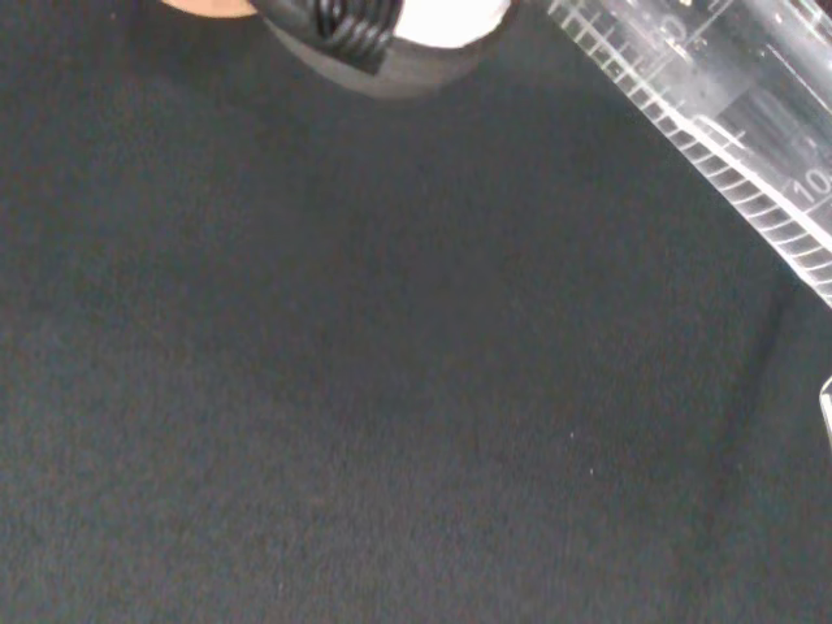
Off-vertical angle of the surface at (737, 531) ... 90 degrees
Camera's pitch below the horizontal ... 88 degrees
